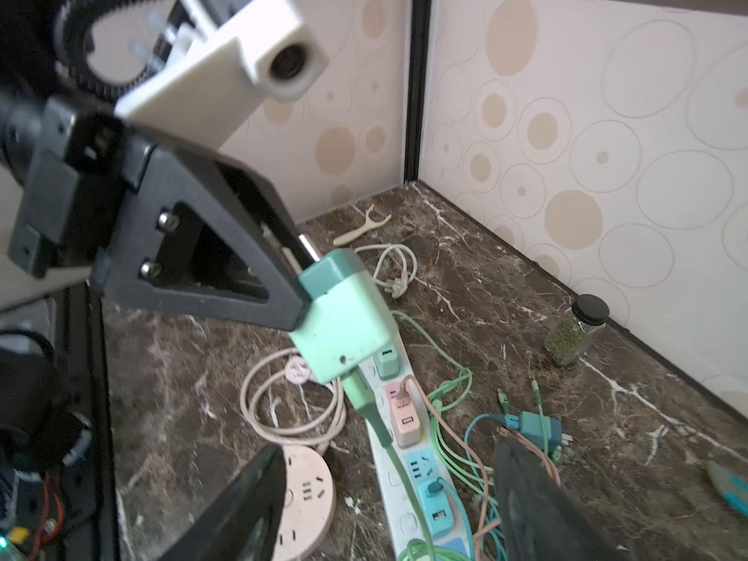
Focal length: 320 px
Relative to the photo, should the plug seen at (346, 316) be pushed down or up so it arrives at the strip seen at (404, 525)?
Down
Looking at this photo, which direction (right or left) should the gripper shift to line up with the plug seen at (346, 316)?
Left
Looking at this photo, which direction (right or left) should the gripper shift to avoid the strip seen at (404, 525)?
Left
Which way does the plug seen at (346, 316) need to move relative to the camera to reach the strip seen at (404, 525), farther or closer?
Farther
